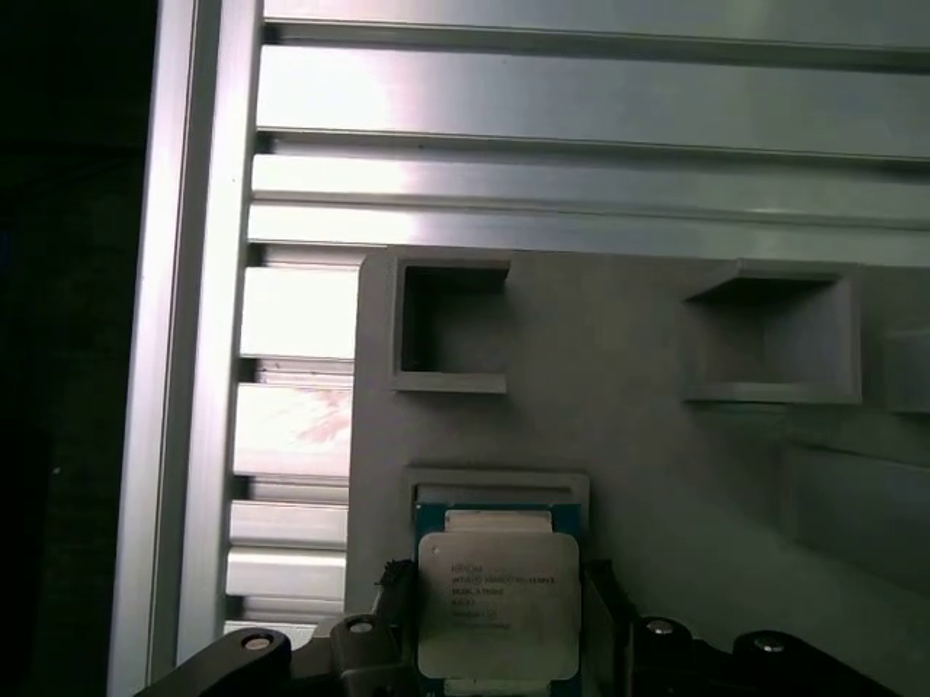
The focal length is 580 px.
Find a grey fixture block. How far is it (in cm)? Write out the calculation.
Location: (770, 327)
Edges: (682, 331), (859, 331)
Apparent size = 859 − 682 = 177 px
Physical size ≈ 5.0 cm
Distance from the camera = focal length × physical size / apparent size = 580 × 5.0 / 177 = 16.4 cm
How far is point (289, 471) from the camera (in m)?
0.19
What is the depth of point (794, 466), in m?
0.18
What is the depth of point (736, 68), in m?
0.20
